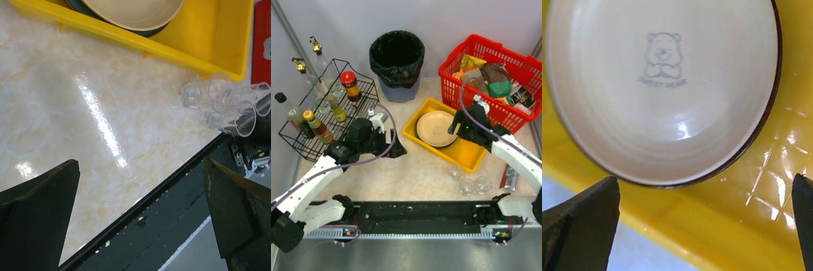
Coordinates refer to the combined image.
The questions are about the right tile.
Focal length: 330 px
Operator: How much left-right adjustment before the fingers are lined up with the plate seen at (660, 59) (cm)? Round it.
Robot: From here, 4 centimeters to the left.
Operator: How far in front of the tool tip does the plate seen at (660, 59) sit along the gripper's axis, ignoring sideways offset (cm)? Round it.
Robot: I'd say 14 centimeters.
